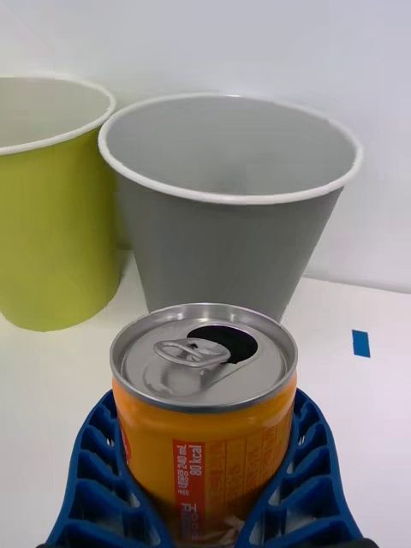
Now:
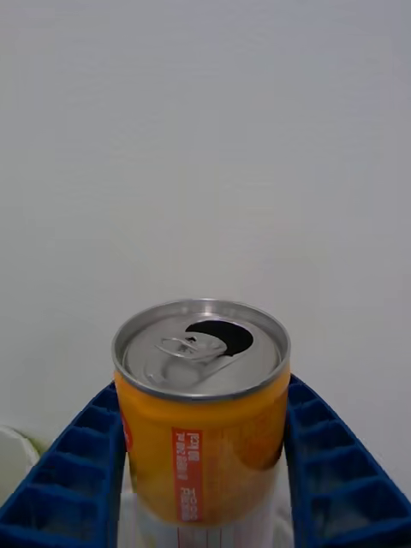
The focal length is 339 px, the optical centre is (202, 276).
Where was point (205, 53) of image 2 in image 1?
out of view
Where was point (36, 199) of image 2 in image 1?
out of view
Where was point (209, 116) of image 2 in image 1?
out of view
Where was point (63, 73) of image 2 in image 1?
out of view
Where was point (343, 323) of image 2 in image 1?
out of view
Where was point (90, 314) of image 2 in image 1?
out of view
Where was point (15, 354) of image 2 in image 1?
out of view
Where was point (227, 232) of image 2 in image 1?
out of view
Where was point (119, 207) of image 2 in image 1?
out of view
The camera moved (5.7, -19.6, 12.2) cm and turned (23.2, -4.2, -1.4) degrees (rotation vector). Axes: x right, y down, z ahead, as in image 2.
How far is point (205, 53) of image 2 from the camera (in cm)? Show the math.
Same point in image 1: out of view, so can't triangulate
Depth ≈ 18.2 cm
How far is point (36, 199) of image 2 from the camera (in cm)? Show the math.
Same point in image 1: out of view, so can't triangulate
Depth ≈ 22.6 cm
